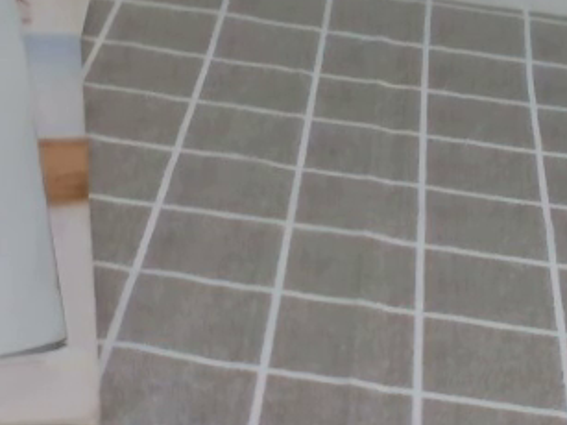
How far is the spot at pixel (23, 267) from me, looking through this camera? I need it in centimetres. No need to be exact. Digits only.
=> 36
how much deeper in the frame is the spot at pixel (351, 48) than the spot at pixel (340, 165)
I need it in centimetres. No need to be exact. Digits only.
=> 8
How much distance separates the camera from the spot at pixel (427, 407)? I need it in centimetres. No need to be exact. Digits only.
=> 34
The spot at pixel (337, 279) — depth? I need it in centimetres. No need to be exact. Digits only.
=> 38
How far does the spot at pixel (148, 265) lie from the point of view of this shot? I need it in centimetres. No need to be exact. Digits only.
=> 38
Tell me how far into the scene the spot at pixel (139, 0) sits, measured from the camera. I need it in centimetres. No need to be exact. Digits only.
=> 53
